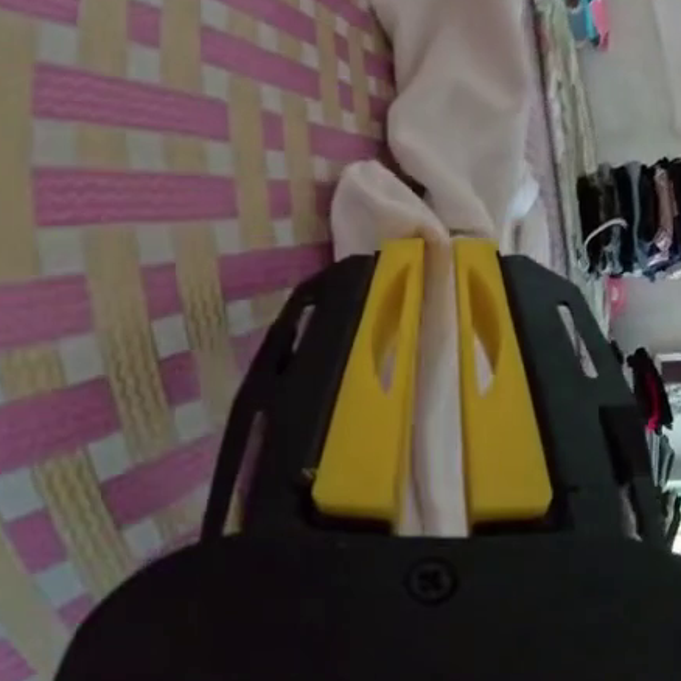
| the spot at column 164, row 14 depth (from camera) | 9cm. |
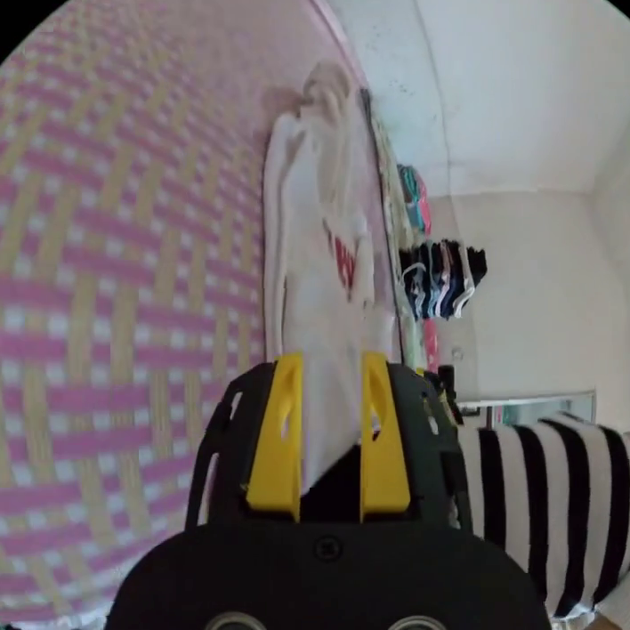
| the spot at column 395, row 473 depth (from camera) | 6cm. |
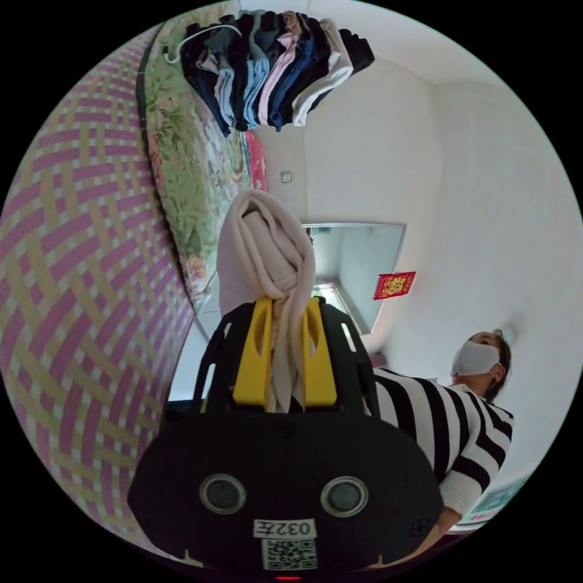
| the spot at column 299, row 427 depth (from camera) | 5cm. |
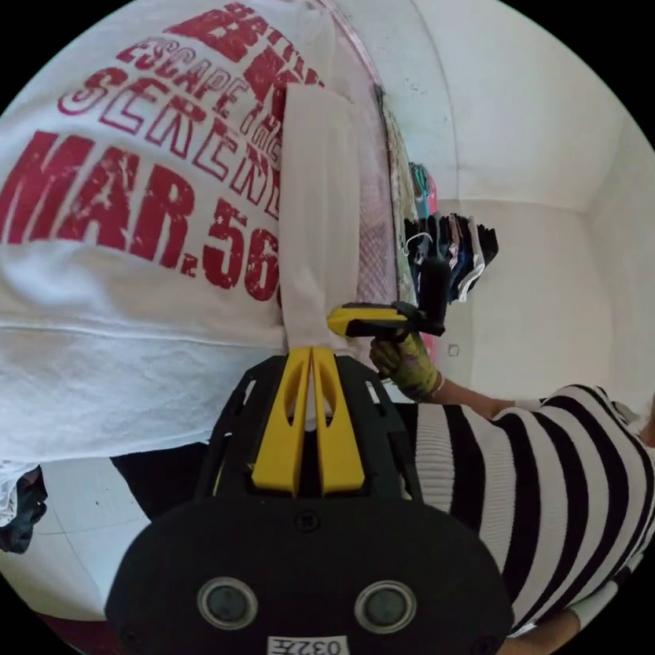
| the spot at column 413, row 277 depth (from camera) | 83cm. |
